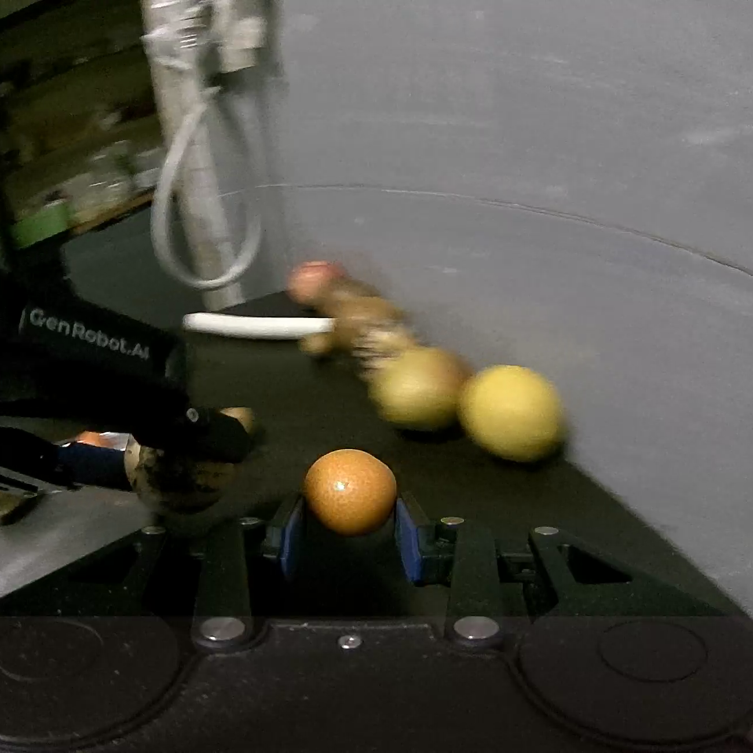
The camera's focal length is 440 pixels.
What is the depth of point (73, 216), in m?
1.556
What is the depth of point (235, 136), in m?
0.656
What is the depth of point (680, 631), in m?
0.043
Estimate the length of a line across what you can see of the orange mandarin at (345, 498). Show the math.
Real size ≈ 2.9 cm
Endpoints: (329, 529), (370, 454)
Apparent size = √((370 − 329)² + (529 − 454)²) = 85 px
